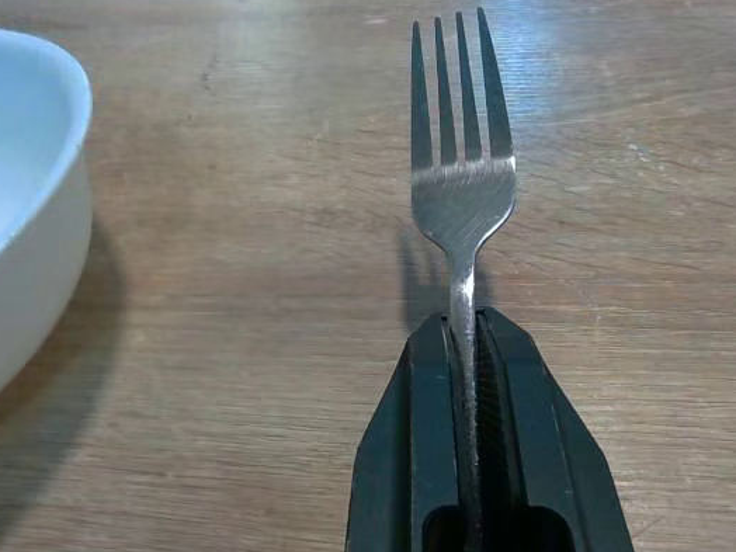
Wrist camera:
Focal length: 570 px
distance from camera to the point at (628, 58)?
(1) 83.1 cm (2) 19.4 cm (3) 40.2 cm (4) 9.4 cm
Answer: 2
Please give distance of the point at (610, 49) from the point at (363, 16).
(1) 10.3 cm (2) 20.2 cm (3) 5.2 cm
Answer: 1
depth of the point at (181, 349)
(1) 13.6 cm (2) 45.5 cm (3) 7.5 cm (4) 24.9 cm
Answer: 1
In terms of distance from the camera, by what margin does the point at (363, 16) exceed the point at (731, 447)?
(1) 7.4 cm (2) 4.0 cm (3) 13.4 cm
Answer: 3
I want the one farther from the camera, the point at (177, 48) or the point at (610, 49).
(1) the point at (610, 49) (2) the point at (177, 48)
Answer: 2
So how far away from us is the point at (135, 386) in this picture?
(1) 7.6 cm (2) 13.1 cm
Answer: 2
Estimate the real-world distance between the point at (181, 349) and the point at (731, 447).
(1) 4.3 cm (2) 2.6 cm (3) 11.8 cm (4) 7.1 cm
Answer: 3
